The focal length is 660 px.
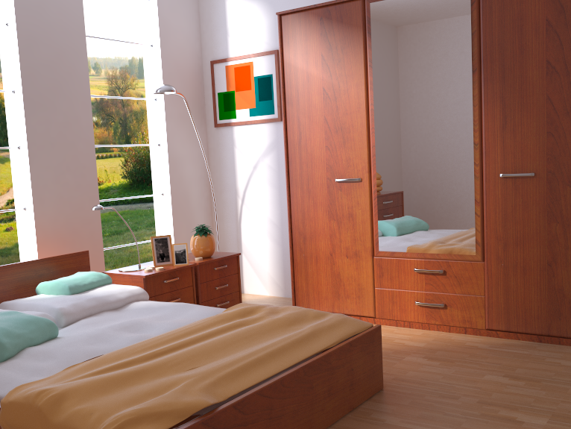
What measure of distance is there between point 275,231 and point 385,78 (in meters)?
1.61

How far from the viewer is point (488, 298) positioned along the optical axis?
12.1 feet

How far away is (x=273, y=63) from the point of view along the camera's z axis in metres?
4.89

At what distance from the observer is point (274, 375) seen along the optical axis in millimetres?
2354

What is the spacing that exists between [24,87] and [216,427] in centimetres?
276

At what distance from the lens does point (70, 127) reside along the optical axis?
4235 mm

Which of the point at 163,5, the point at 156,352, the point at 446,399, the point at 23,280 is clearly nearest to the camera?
the point at 156,352

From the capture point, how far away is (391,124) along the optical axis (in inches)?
154

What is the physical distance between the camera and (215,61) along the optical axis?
17.0ft

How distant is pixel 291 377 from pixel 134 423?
0.65m

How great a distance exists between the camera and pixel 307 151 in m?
4.27

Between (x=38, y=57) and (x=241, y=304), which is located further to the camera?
(x=38, y=57)

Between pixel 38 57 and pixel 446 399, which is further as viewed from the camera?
pixel 38 57

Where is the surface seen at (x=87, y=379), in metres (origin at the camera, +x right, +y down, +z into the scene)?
(-0.68, 0.57, 2.24)

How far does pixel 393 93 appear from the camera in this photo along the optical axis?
390cm

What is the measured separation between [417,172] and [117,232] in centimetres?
378

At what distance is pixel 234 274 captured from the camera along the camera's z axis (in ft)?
14.9

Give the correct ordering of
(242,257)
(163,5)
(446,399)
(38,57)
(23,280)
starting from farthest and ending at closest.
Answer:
(242,257), (163,5), (38,57), (23,280), (446,399)

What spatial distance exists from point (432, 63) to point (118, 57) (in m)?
3.87

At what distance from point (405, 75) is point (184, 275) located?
179 cm

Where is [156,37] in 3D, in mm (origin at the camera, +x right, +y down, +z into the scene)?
(-951, -1305, 4909)

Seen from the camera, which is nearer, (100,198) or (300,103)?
(300,103)

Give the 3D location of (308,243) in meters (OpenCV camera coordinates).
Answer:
(0.15, 0.19, 4.34)
